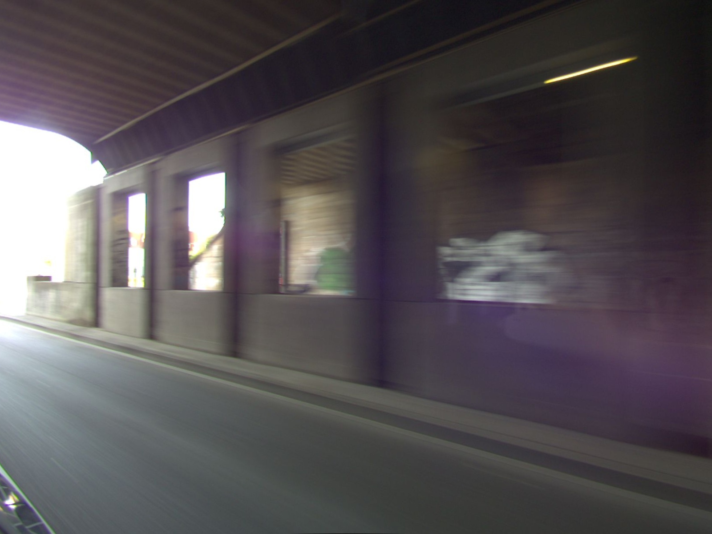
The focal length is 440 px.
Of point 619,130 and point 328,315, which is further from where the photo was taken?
point 328,315

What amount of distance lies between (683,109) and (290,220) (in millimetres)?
5229

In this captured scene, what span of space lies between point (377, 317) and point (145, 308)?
20.7ft

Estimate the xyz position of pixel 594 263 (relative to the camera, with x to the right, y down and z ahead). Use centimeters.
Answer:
(515, -7, 966)

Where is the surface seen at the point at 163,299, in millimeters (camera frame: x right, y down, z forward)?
(-3972, 658, 9132)

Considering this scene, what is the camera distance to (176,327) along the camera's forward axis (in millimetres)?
8710

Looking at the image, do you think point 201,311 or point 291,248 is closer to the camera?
point 291,248

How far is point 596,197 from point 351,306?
22.2 ft

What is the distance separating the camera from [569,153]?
993cm

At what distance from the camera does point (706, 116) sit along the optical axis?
349cm

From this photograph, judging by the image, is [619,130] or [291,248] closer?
[619,130]

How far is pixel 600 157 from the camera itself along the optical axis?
9.55 meters

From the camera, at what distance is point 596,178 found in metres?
9.60

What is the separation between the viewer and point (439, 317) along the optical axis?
194 inches

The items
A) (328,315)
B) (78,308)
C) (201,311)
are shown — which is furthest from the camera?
(78,308)

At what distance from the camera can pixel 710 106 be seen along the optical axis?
3.51 metres

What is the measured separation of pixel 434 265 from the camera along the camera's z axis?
4985 mm

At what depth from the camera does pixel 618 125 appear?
403 cm

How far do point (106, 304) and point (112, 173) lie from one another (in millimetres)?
3168

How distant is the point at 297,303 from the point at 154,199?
5.09 metres

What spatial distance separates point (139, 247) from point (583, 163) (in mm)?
9941

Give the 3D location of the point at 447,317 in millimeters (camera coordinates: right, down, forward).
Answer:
(996, 536, 4886)

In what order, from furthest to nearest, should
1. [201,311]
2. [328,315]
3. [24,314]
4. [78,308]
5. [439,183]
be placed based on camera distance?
[24,314], [78,308], [201,311], [328,315], [439,183]
